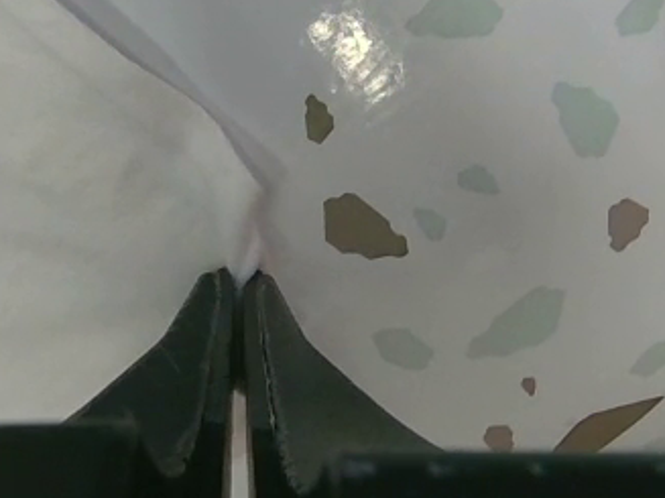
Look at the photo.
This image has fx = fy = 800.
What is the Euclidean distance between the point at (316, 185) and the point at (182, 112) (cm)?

3 centimeters

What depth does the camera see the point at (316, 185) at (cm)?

15 centimeters

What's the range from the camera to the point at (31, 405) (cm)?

16 centimeters

